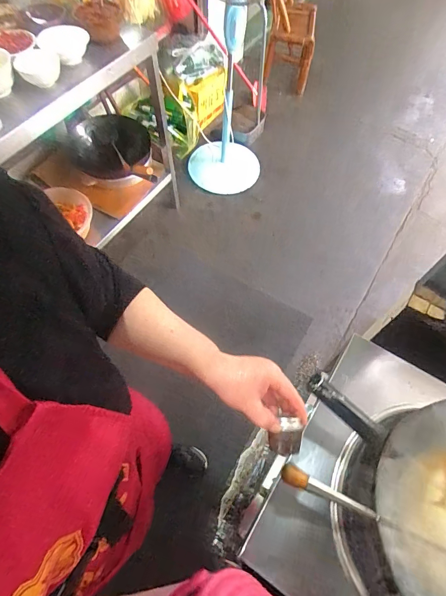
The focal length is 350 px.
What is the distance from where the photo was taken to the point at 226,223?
1808 mm

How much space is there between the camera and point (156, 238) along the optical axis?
1823 millimetres

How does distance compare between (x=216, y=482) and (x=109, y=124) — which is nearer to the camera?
(x=216, y=482)

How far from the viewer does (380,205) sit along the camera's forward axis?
1.824 meters

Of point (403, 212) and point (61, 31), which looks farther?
point (403, 212)

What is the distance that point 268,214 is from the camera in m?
2.028

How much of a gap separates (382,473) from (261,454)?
80.8cm

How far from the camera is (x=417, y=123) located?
6.981 feet

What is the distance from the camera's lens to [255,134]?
81.95 inches

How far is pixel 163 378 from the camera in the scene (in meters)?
1.395

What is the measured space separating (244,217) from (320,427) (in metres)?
1.293

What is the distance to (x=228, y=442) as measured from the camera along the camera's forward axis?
51.74 inches

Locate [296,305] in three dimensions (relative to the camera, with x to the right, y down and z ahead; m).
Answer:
(0.350, 0.035, 1.669)

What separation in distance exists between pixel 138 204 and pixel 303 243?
811 mm

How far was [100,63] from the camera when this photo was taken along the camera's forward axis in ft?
3.807

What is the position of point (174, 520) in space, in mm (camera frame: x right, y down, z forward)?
(-165, 751, 1185)

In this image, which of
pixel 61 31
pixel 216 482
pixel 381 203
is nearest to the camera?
pixel 61 31

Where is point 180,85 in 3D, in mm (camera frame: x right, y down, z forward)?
(-223, -1125, 1855)

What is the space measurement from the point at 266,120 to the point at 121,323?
6.582 ft

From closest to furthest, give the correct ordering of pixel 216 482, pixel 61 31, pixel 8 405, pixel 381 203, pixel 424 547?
pixel 8 405, pixel 424 547, pixel 61 31, pixel 216 482, pixel 381 203

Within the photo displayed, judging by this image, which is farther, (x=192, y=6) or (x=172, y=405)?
(x=192, y=6)

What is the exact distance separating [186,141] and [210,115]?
1.162 ft

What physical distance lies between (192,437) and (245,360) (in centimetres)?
99.8
